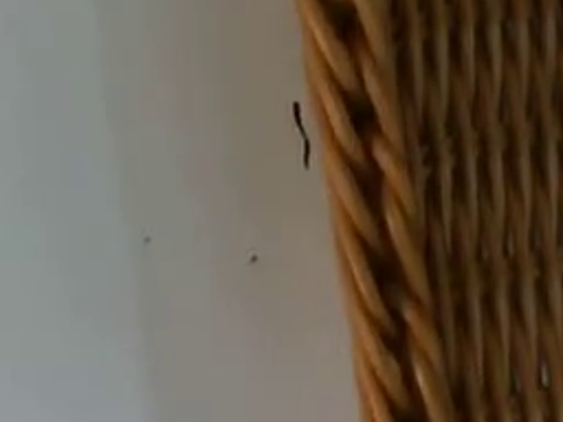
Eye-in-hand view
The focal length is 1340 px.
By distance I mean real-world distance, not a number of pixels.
From pixel (218, 53), how far is pixel (135, 326)? A rough figure will do.
Answer:
56 mm.
Range to pixel (262, 264)? A rough figure will do.
Answer:
266 mm.
What's the distance from my viewpoint to pixel (80, 383)? A rough figure will do.
Answer:
256 mm.
What distance is pixel (137, 238) from the camera at? A rough figure will do.
Answer:
260 mm.
From where this photo was taken, how far away is pixel (82, 53)? A rough figure will do.
Answer:
260 mm.
